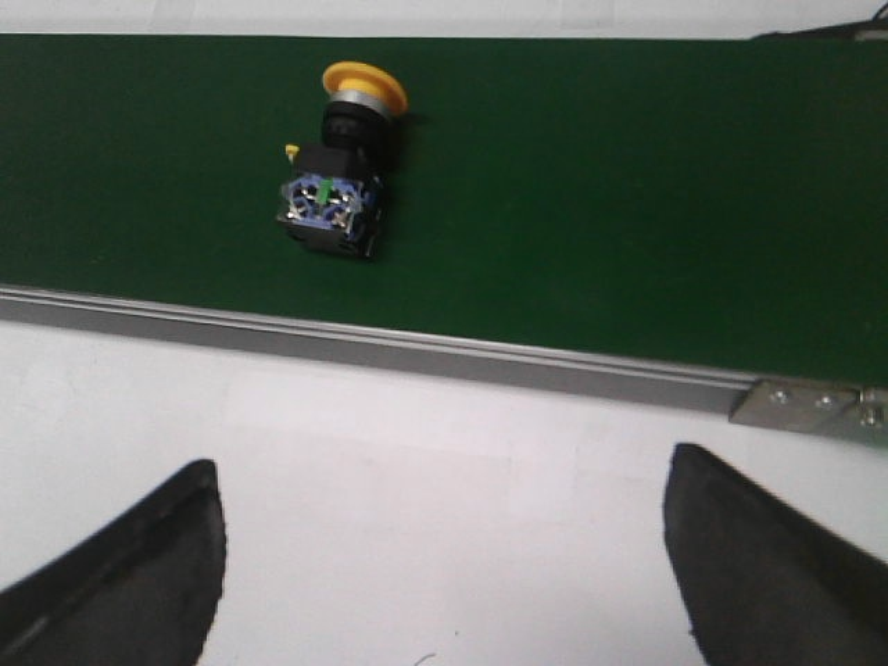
the bracket forward separation from the fingertips along the gripper's axis (mm) ... 129
the belt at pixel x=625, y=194 forward separation from the fingertips along the gripper's axis (mm) ... 180
the belt left/right of gripper ... right
the bracket lateral side vs the fingertips ... right
the belt vertical alignment error from the gripper axis, hand camera (mm; positive means up) ... 20
